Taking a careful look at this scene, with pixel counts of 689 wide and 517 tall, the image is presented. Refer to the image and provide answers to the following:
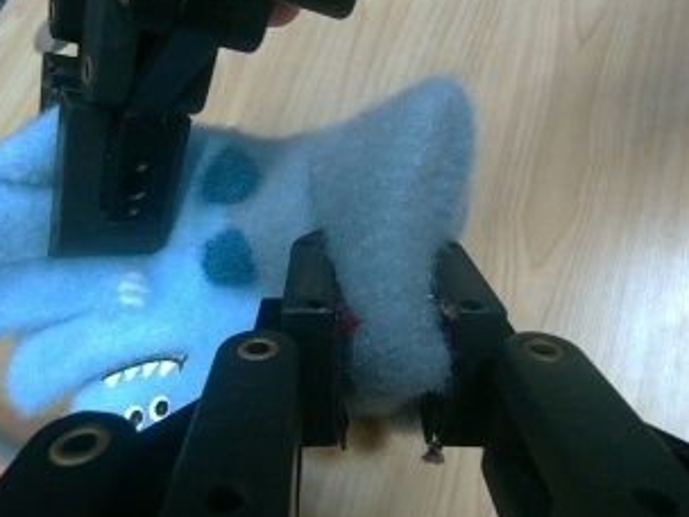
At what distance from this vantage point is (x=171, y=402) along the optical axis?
9.3cm

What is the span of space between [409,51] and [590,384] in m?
0.26

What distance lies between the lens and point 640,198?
0.23m

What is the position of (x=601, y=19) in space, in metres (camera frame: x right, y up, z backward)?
(0.136, 0.127, -0.263)

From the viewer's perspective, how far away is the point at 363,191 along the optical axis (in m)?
0.09

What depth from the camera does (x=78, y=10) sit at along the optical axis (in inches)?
4.32

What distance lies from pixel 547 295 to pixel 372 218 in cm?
16.0

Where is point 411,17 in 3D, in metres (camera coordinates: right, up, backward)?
(0.040, 0.146, -0.297)

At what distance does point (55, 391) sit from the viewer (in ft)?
0.33

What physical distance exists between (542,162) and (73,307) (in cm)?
21.8

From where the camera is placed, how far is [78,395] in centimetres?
10.0

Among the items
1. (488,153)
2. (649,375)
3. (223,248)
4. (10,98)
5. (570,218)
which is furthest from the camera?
(10,98)

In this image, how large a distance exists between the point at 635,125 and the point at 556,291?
0.09 m

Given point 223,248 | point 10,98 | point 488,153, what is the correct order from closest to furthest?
point 223,248 < point 488,153 < point 10,98

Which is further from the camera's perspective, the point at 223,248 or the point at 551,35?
the point at 551,35

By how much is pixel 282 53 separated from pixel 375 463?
0.816 ft

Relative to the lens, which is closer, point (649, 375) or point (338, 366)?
point (338, 366)

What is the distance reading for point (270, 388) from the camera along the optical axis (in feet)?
0.20

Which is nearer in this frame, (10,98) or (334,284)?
(334,284)

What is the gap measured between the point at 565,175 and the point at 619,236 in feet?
0.12

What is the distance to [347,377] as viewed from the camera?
84 mm

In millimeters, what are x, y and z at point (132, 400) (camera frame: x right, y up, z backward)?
(-42, -28, -95)

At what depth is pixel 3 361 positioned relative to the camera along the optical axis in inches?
11.25
